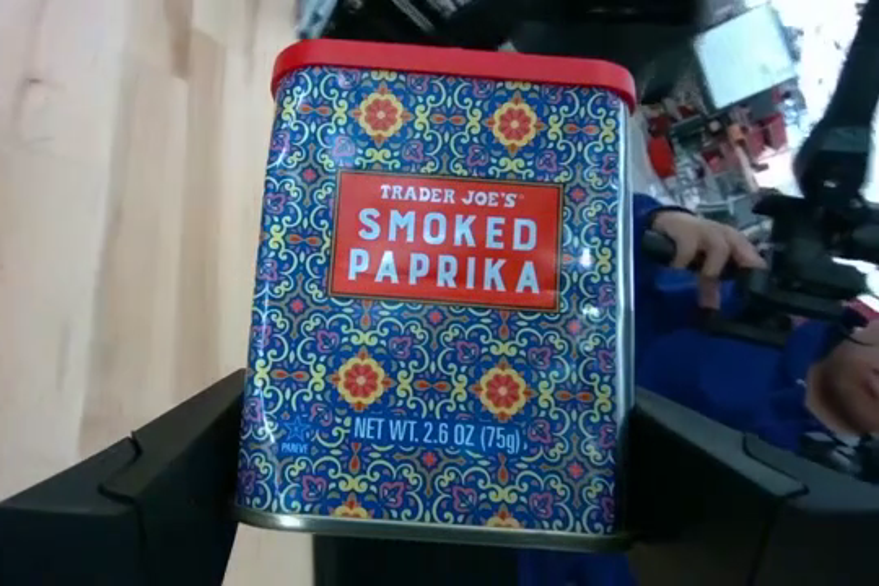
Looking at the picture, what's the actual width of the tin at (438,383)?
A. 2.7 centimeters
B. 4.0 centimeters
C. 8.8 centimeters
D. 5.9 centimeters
D
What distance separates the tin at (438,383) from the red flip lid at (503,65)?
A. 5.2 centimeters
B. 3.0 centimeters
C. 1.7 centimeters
A
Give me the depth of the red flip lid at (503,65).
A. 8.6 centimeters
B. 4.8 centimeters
A
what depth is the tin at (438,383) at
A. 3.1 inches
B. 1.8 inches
A
